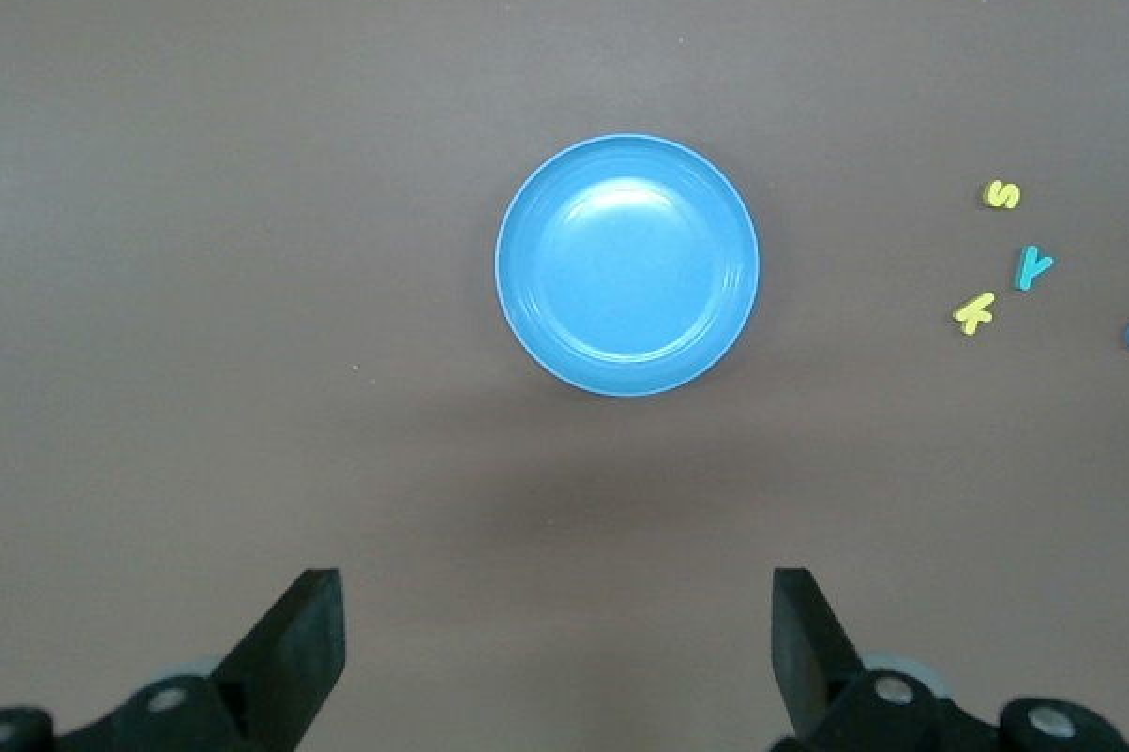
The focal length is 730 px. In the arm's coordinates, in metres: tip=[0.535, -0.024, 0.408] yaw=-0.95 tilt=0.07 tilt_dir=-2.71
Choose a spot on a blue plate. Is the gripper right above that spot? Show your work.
Blue plate: at (627, 246)
Spot straight below the gripper: (599, 308)
Gap right in the picture ≈ 0.022 m
Gap up in the picture ≈ 0.047 m
Picture right, in the arm's axes = (cos(yaw), sin(yaw)) = (cos(-0.95), sin(-0.95)) = (0.582, -0.813)
Picture up, in the arm's axes = (-sin(yaw), cos(yaw)) = (0.813, 0.582)
Move = gap right * picture right + gap up * picture up = 0.022 * (0.582, -0.813) + 0.047 * (0.813, 0.582) = (0.051, 0.009) m
Goal = tip + move = (0.535, -0.024) + (0.051, 0.009) = (0.586, -0.015) m
Distance to move = sqrt(0.051^2 + 0.009^2) = 0.052 m
Lined up (within 0.02 m)? 0.052 >= 0.02, so no
